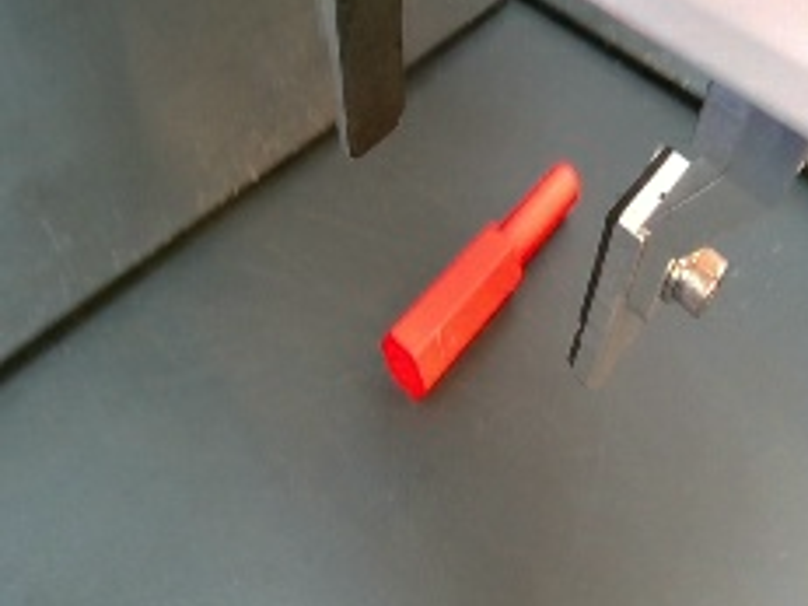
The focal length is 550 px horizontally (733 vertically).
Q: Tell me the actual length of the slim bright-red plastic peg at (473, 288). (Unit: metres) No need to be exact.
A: 0.10
